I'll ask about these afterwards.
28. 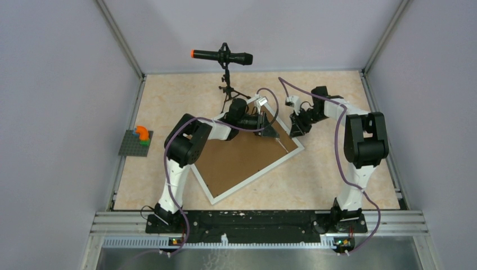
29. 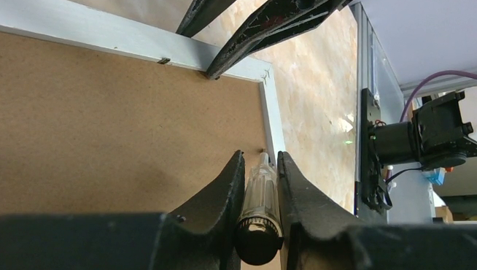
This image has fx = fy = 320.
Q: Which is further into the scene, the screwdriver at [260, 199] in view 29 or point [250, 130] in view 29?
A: point [250, 130] in view 29
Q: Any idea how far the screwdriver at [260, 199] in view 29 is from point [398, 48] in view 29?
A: around 28.6 in
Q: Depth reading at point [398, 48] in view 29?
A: around 27.3 in
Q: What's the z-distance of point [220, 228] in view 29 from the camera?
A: around 3.1 in
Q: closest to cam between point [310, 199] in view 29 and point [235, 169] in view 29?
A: point [310, 199] in view 29
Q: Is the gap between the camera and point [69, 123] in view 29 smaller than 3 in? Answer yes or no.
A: no
